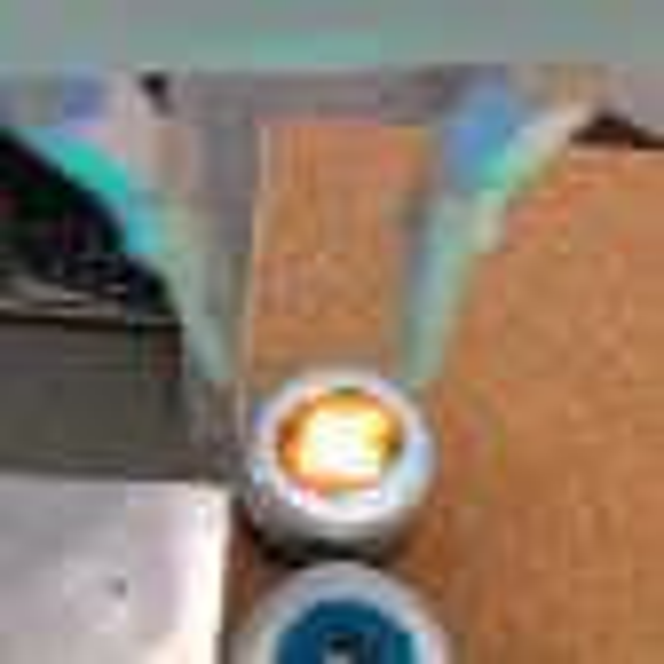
Judging from the image, how far is the spot at (x=628, y=138) from the spot at (x=557, y=312)?
1) 0.9 m
2) 1.8 m
1
How far does the spot at (x=67, y=264) lie from the point of view of this shot?
1) 1.7 m
2) 2.9 m
1
How far from the spot at (x=169, y=422) is the spot at (x=604, y=217)?
1) 0.3 m
2) 0.7 m
3) 3.1 m
4) 1.4 m
4
